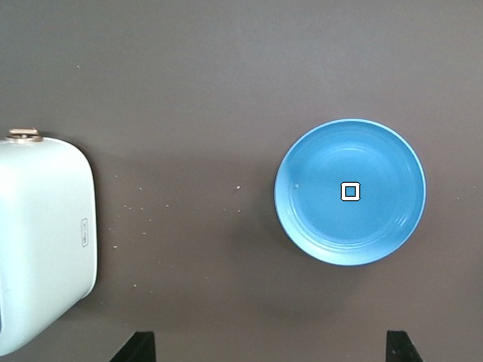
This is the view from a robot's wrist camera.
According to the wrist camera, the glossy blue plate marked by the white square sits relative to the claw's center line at 1.2 in up.
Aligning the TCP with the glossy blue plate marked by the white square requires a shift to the right.
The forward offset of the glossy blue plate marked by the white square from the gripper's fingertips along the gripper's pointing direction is 14.7 in.
